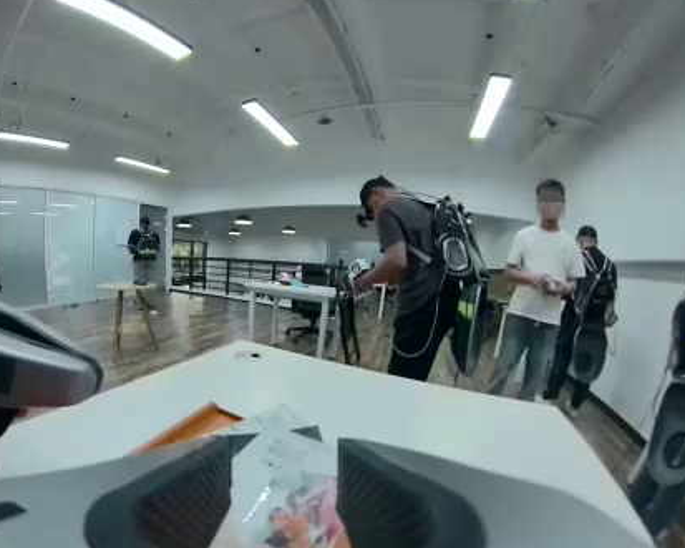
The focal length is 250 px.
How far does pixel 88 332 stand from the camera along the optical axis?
2.08 metres

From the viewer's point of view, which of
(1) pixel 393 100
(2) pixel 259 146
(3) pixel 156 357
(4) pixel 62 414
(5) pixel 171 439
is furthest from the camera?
(2) pixel 259 146

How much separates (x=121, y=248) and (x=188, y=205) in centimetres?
189.7

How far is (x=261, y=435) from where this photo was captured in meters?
0.16

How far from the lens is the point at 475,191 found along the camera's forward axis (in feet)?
13.28

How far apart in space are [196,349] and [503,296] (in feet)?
16.48

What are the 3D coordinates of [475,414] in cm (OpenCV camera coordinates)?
(25.3, 24.1, 40.3)

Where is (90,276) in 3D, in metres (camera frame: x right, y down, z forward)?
(-4.956, -0.165, 3.486)

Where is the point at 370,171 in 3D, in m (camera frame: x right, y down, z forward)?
(0.528, -1.791, 4.448)

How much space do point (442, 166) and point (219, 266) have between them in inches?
189.63

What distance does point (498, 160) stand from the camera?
3.85 meters

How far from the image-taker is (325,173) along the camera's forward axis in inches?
181.38

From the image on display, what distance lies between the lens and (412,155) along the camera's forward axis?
13.900 ft

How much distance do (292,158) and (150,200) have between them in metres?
3.54

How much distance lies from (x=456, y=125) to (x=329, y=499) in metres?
4.60

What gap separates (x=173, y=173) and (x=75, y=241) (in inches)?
114.32

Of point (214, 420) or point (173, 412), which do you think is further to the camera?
point (173, 412)

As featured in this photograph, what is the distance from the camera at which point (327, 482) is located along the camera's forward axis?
129 mm

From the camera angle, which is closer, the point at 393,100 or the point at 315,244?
the point at 393,100

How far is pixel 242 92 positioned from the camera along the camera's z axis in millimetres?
3211

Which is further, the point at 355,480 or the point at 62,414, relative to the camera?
the point at 62,414

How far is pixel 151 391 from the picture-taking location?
0.31m

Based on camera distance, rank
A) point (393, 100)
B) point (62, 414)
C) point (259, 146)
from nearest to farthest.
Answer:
1. point (62, 414)
2. point (393, 100)
3. point (259, 146)
